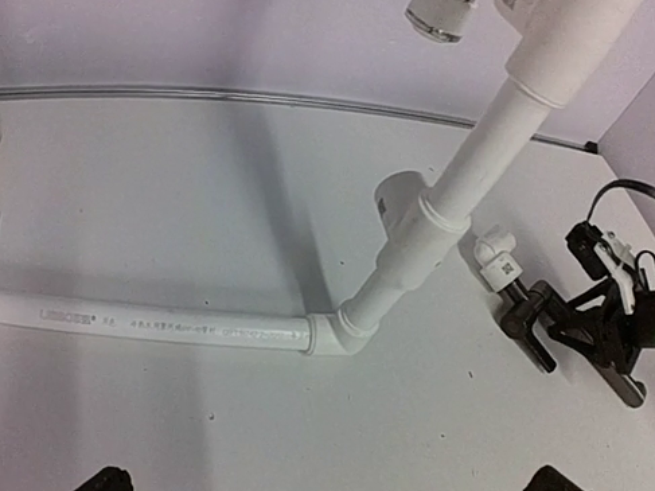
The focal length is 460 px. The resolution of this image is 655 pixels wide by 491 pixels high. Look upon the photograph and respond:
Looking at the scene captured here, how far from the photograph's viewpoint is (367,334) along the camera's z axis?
0.336m

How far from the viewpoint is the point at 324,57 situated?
0.565 metres

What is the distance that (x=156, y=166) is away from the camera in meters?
0.436

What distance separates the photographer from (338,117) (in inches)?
22.53

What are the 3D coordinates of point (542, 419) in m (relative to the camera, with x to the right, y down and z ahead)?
(0.208, 0.166, 0.387)

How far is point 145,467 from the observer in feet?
0.892

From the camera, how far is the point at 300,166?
49.5 centimetres

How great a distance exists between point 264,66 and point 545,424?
0.525m

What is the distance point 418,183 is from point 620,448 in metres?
0.385

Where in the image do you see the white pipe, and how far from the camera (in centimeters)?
(452,191), 22.6 centimeters

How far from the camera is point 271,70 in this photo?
564 mm

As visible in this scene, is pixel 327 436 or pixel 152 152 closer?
pixel 327 436

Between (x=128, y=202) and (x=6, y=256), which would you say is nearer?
(x=6, y=256)

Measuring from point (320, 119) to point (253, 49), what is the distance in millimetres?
123

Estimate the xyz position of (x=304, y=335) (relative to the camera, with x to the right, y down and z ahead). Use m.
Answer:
(-0.017, 0.068, 0.342)

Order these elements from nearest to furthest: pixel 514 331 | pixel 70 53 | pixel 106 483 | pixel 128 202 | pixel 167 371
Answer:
pixel 106 483
pixel 167 371
pixel 128 202
pixel 514 331
pixel 70 53

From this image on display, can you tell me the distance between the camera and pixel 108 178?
1.345 ft

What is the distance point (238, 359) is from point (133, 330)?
0.276 ft
